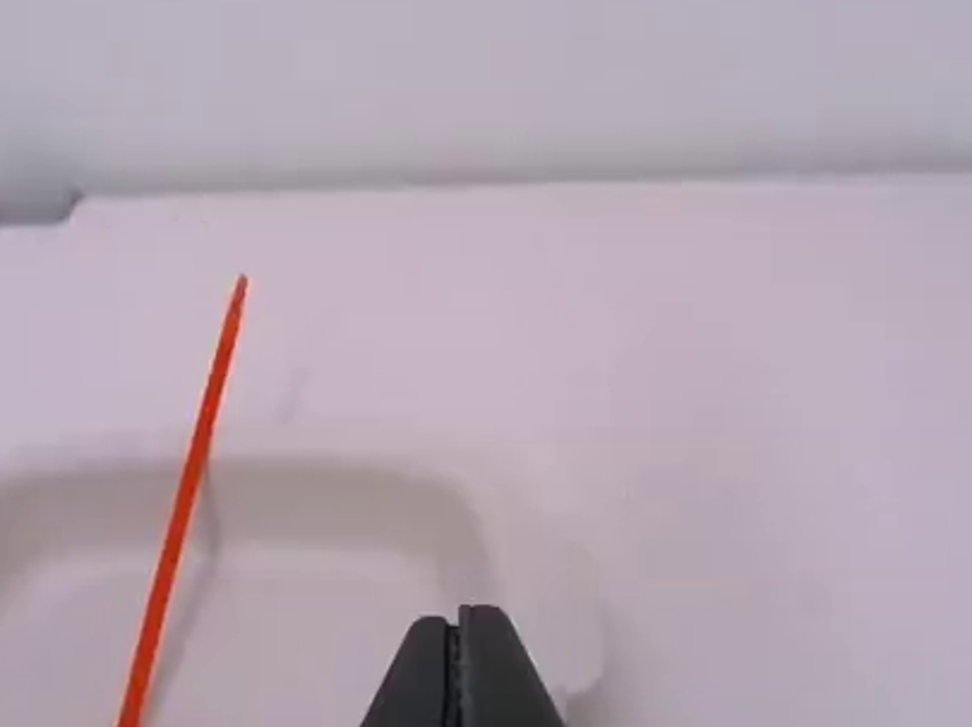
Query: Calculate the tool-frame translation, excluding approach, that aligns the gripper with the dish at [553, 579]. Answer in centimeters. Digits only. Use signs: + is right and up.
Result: [2.8, -12.0]
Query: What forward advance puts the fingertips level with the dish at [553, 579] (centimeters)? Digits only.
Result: 15.0
